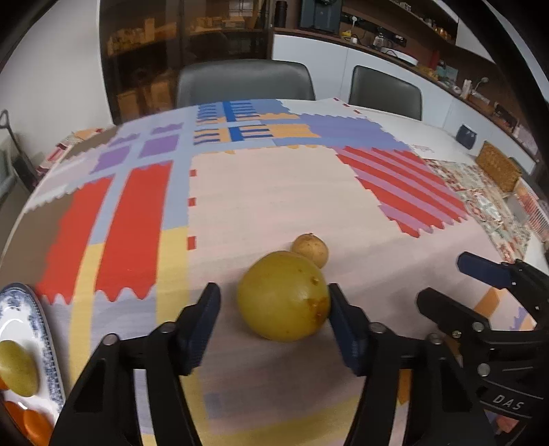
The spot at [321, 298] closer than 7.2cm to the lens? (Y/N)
N.

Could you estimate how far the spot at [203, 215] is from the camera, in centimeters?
17.8cm.

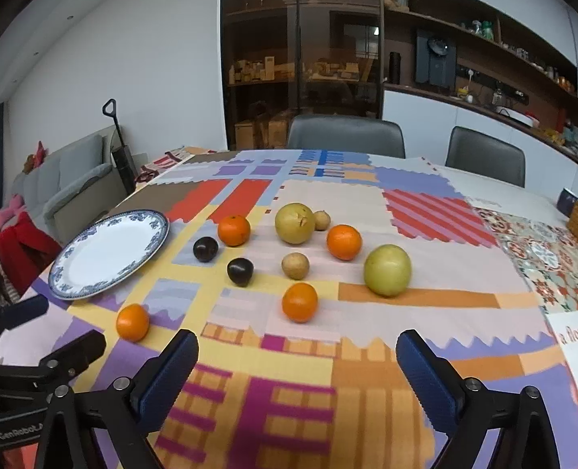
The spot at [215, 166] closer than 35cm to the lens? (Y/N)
N.

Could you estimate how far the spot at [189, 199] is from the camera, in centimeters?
43.8cm.

